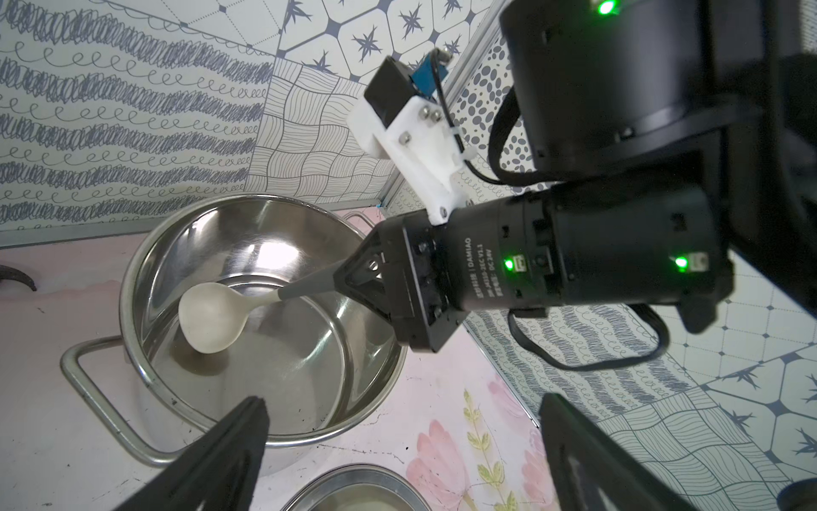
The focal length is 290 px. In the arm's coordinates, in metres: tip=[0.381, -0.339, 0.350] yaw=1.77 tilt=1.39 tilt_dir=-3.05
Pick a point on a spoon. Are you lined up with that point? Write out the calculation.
Spoon: pixel (214, 309)
Going straight down, the gripper lands: below the image
Gap right in the image ≈ -0.119 m
Gap up in the image ≈ 0.181 m
Image right, in the arm's axes = (cos(yaw), sin(yaw)) = (cos(1.77), sin(1.77)) = (-0.198, 0.980)
Image up, in the arm's axes = (-sin(yaw), cos(yaw)) = (-0.980, -0.198)
Move = gap right × image right + gap up × image up = -0.119 × (-0.198, 0.980) + 0.181 × (-0.980, -0.198) = (-0.154, -0.152) m
Target = tip + move = (0.381, -0.339) + (-0.154, -0.152) = (0.227, -0.491) m
Length of the move = √((-0.154)² + (-0.152)²) = 0.216 m
Lined up (within 0.02 m)? 0.216 ≥ 0.02, so no
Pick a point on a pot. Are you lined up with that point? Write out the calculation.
Pot: pixel (316, 355)
Going straight down, the gripper lands: below the image
Gap right in the image ≈ 0.023 m
Gap up in the image ≈ 0.198 m
Image right, in the arm's axes = (cos(yaw), sin(yaw)) = (cos(1.77), sin(1.77)) = (-0.198, 0.980)
Image up, in the arm's axes = (-sin(yaw), cos(yaw)) = (-0.980, -0.198)
Move = gap right × image right + gap up × image up = 0.023 × (-0.198, 0.980) + 0.198 × (-0.980, -0.198) = (-0.199, -0.017) m
Target = tip + move = (0.381, -0.339) + (-0.199, -0.017) = (0.182, -0.356) m
Length of the move = √((-0.199)² + (-0.017)²) = 0.200 m
Lined up (within 0.02 m)? 0.200 ≥ 0.02, so no
